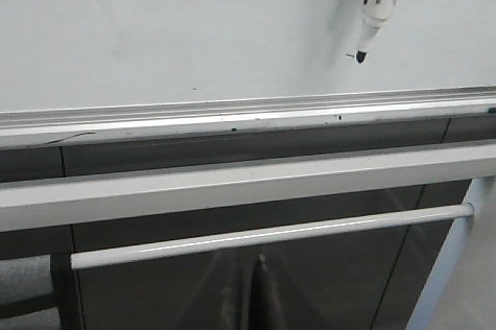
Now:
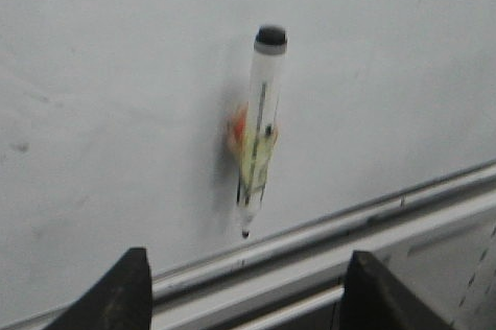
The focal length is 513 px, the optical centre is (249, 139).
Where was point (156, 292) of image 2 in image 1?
[242, 122]
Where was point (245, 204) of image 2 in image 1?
[376, 2]
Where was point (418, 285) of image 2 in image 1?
out of view
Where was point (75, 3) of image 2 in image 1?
out of view
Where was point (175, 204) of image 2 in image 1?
[289, 2]
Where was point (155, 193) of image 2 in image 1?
out of view
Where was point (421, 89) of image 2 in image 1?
out of view
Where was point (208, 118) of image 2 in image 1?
out of view
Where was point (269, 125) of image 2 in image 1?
out of view
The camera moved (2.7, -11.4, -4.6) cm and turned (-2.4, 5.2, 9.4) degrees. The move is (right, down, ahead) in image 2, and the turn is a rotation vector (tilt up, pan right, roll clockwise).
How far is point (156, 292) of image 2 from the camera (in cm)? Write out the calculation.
Same point in image 1: (242, 122)
Lens distortion: small
With the camera's turn undone = (242, 122) rotated by (2.4, -5.2, -9.4) degrees = (191, 106)
Disparity in y = 106 - 292 = -186 px
Pixels from centre = 106 - 139 = -33 px
Depth = (focal length × move down - pixels from centre × move ahead) / disparity = (513 × (-11.4) - (-33) × (-4.6)) / (-186) = (-5848.2 - 151.8) / (-186) = -6000 / (-186) = 32.3 cm
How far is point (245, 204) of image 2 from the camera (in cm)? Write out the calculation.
Same point in image 1: (376, 2)
Lens distortion: small
With the camera's turn undone = (376, 2) rotated by (2.4, -5.2, -9.4) degrees = (303, -34)
Disparity in y = -34 - 204 = -238 px
Pixels from centre = -34 - 139 = -173 px
Depth = (focal length × move down - pixels from centre × move ahead) / disparity = (513 × (-11.4) - (-173) × (-4.6)) / (-238) = (-5848.2 - 795.8) / (-238) = -6644 / (-238) = 27.9 cm
